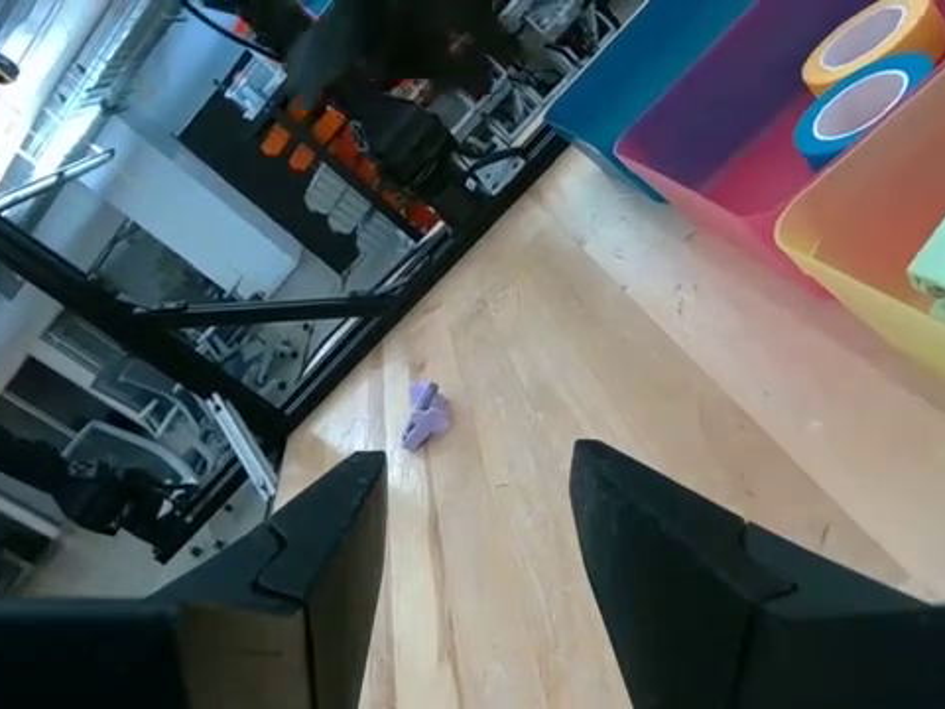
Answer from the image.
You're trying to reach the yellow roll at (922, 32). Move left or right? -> right
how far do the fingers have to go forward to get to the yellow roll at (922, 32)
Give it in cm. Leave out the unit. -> 25.0
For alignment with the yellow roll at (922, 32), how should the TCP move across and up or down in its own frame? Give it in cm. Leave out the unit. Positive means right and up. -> [23.9, 9.8]
